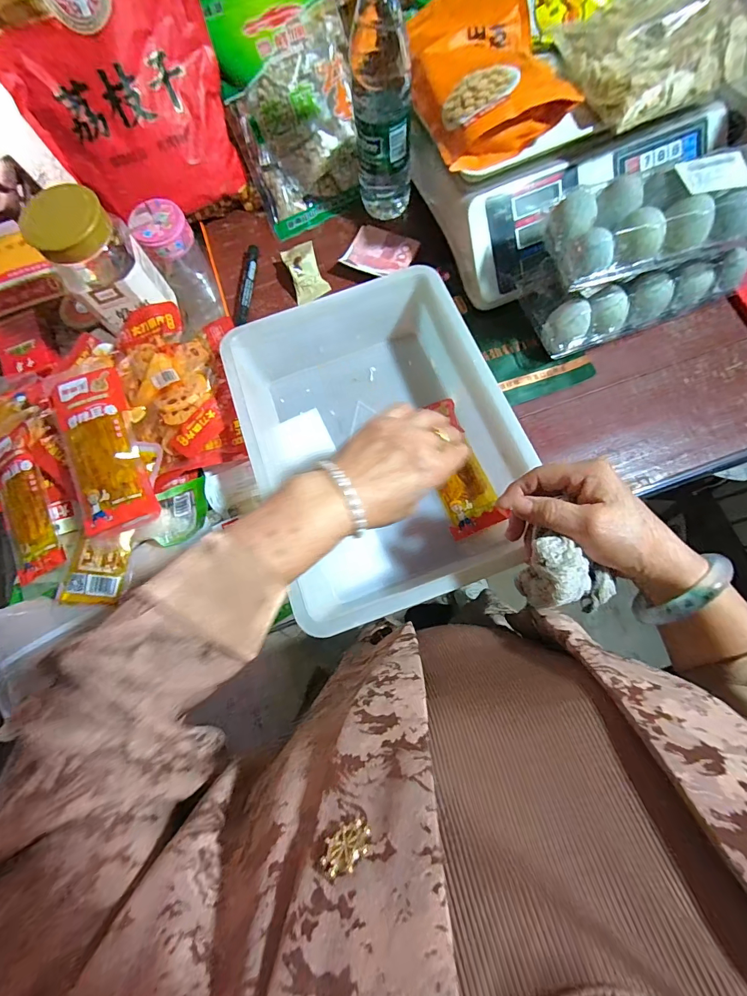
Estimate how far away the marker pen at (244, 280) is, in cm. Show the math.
Edges: (253, 245), (239, 326)
Actual size across the view ≈ 10.7 cm
Size in pixels = √((253 − 239)² + (326 − 245)²) = 82 px
Focal length ≈ 410 px
Depth = focal length × actual size ÷ size in pixels = 410 × 10.7 ÷ 82 = 53.5 cm
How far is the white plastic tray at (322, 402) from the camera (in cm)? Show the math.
Edges: (330, 294), (438, 597)
Actual size across the view ≈ 33.9 cm
Size in pixels = √((438 − 330)² + (597 − 294)²) = 322 px
Depth = focal length × actual size ÷ size in pixels = 410 × 33.9 ÷ 322 = 43.2 cm
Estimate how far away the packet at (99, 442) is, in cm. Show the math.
Edges: (77, 373), (123, 527)
Actual size across the view ≈ 15.5 cm
Size in pixels = √((123 − 77)² + (527 − 373)²) = 161 px
Depth = focal length × actual size ÷ size in pixels = 410 × 15.5 ÷ 161 = 39.5 cm
